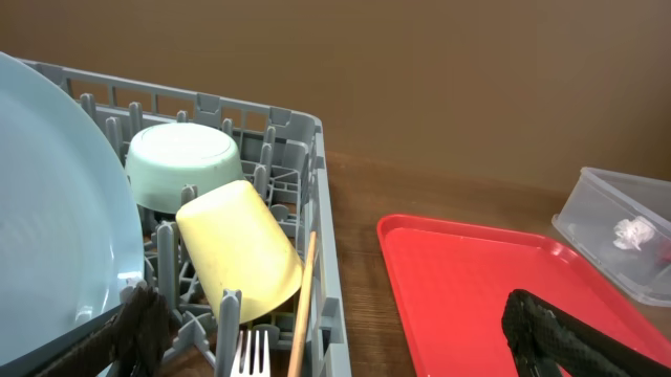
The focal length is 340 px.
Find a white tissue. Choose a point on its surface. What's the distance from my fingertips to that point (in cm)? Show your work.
Where the fingertips would meet: pixel (331, 310), depth ~ 9.5 cm
White tissue: pixel (634, 231), depth ~ 43.9 cm
Ahead = object depth - fingertip depth = 43.9 - 9.5 = 34.4 cm
Right of the fingertips ~ 39.2 cm
Down from the fingertips ~ 2.0 cm
Total distance = sqrt(ahead**2 + right**2 + down**2) = sqrt(34.4**2 + 39.2**2 + 2.0**2) = 52.2 cm
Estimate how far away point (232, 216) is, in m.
0.221
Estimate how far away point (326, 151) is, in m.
0.621
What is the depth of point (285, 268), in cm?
23.3
